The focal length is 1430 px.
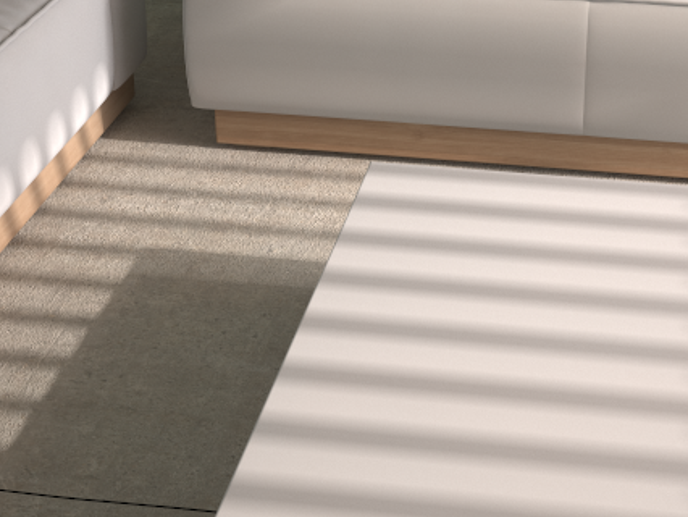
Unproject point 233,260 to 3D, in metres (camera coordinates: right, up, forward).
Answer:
(-0.19, 0.00, 2.58)

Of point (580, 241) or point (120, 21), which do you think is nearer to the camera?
point (580, 241)

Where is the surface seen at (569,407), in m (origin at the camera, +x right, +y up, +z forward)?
(0.27, -0.18, 1.78)

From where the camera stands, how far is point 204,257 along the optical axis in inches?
102

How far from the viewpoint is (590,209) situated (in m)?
2.19

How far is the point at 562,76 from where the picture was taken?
2662 millimetres

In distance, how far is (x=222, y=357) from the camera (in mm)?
2332

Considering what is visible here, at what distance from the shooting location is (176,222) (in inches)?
106

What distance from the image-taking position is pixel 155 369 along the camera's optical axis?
2312 mm

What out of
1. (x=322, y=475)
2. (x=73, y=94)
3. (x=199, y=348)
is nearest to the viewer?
(x=322, y=475)

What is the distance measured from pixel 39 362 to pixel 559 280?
33.2 inches

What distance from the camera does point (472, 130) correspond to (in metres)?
2.81

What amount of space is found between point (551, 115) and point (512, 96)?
0.08 meters

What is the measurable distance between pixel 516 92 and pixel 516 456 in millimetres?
1135

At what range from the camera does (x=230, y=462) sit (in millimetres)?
2115

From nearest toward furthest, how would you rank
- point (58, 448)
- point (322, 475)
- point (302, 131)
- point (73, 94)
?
1. point (322, 475)
2. point (58, 448)
3. point (73, 94)
4. point (302, 131)

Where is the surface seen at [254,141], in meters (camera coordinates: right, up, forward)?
(-0.18, 0.24, 2.92)

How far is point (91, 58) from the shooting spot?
9.11 ft

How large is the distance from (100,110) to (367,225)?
3.24 ft

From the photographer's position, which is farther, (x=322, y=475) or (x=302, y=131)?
(x=302, y=131)

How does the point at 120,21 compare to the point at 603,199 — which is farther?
the point at 120,21

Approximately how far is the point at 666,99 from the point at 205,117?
100cm

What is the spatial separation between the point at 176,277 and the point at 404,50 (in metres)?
0.60
